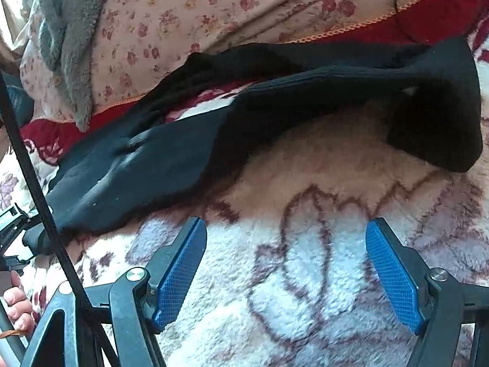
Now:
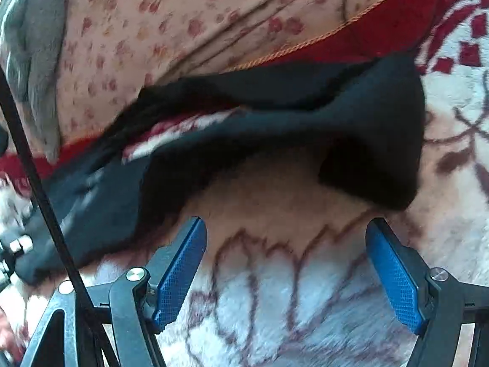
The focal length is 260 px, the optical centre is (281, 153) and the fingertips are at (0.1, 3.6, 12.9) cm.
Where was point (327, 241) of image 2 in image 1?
[398, 197]
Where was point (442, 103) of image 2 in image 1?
out of view
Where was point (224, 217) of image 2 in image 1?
[293, 173]
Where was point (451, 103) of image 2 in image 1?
out of view
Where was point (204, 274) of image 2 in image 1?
[273, 227]
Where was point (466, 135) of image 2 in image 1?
out of view
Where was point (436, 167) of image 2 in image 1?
[487, 140]
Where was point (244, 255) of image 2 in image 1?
[315, 209]
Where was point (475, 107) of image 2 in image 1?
out of view
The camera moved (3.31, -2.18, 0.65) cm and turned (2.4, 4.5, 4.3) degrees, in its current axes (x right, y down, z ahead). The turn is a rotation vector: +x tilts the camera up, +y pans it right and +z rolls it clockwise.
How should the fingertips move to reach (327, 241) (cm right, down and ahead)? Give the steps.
In image 1: (398, 197)
Lens distortion: too large to triangulate
Depth ≈ 13.4 cm
Right of the camera ≈ 2.5 cm
Down from the camera ≈ 4.8 cm
Offset = (right, down, depth) - fingertips = (2.5, 4.8, 13.4) - (0.1, 3.6, 12.9) = (2.4, 1.2, 0.5) cm
If I closed now, would that point be between the fingertips? maybe
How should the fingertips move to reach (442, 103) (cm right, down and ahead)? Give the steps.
In image 1: out of view, so can't triangulate
Depth ≈ 18.0 cm
Right of the camera ≈ 13.2 cm
Down from the camera ≈ -4.1 cm
Offset = (right, down, depth) - fingertips = (13.2, -4.1, 18.0) - (0.1, 3.6, 12.9) = (13.1, -7.7, 5.1) cm
If I closed now, would that point be between the fingertips? no
